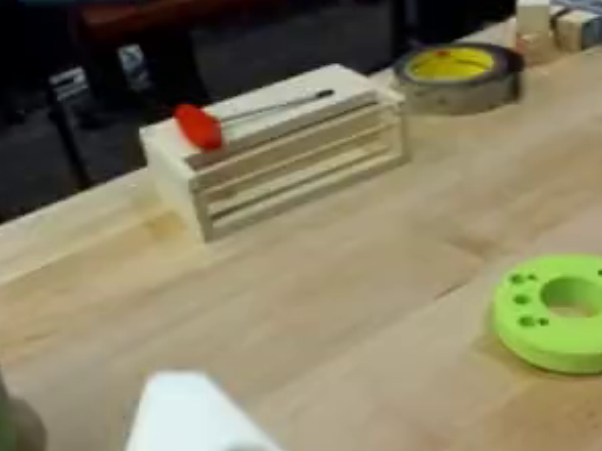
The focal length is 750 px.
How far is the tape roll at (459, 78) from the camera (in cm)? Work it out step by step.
Actual size ≈ 10.6 cm
Opposite edges: (398, 78), (519, 78)
Size in pixels = 519 − 398 = 121 px
Distance from the camera = focal length × actual size ÷ size in pixels = 750 × 10.6 ÷ 121 = 65.7 cm
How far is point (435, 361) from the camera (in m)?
0.42
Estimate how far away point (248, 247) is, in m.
0.53
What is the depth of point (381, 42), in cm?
317.6
